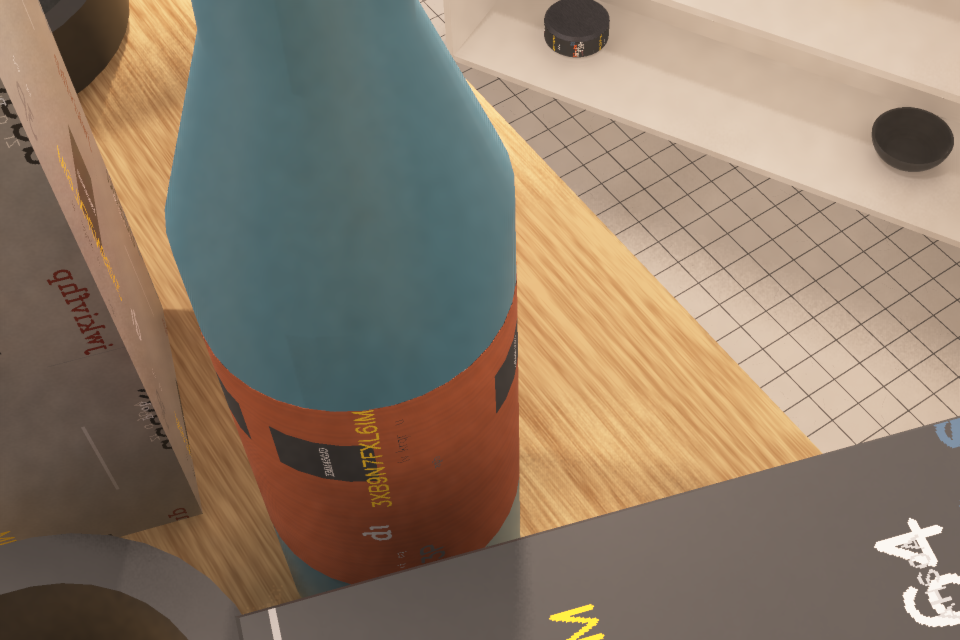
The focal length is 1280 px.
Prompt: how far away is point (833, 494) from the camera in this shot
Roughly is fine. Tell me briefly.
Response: Estimated at 9 inches.

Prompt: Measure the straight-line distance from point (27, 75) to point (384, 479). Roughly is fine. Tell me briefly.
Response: I'd say 4 inches.

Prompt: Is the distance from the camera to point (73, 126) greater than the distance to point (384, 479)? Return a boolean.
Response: true

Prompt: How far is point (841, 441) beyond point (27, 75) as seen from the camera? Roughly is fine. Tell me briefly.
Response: 43 inches farther.

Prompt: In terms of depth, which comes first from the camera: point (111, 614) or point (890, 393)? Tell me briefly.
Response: That would be point (111, 614).

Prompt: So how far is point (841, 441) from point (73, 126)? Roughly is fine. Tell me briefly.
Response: roughly 46 inches

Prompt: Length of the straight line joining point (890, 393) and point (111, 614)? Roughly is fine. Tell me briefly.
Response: About 47 inches, straight-line.

